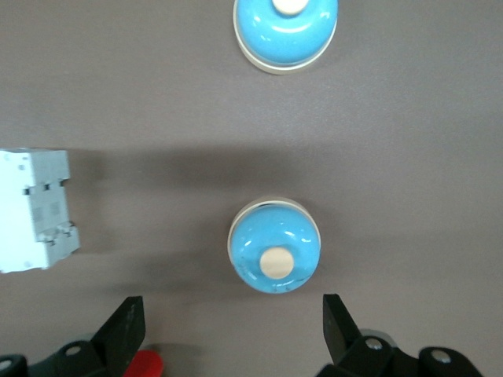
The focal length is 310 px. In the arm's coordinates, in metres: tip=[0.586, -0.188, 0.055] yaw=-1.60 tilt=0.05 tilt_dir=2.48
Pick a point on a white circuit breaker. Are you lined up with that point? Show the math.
White circuit breaker: at (39, 236)
Going straight down, the gripper lands at: (237, 274)
Error right in the picture: about -0.124 m
Error up in the picture: about 0.027 m
Picture right, in the arm's axes = (cos(yaw), sin(yaw)) = (cos(-1.60), sin(-1.60)) = (-0.029, -1.000)
Picture up, in the arm's axes = (-sin(yaw), cos(yaw)) = (1.000, -0.029)
Move = error right * picture right + error up * picture up = -0.124 * (-0.029, -1.000) + 0.027 * (1.000, -0.029) = (0.031, 0.123) m
New position = tip + move = (0.586, -0.188) + (0.031, 0.123) = (0.617, -0.065) m
Distance to move = sqrt(0.031^2 + 0.123^2) = 0.127 m
Lined up (within 0.02 m)? 0.127 >= 0.02, so no
